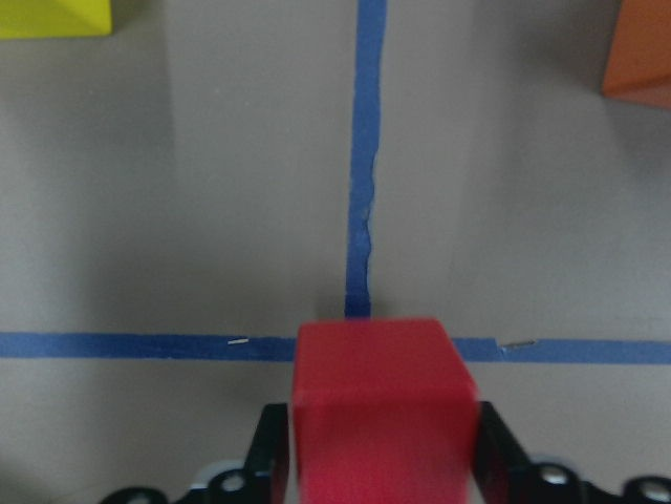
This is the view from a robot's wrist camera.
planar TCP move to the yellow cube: Left 10 centimetres and up 13 centimetres
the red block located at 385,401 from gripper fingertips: 4 centimetres
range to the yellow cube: 14 centimetres
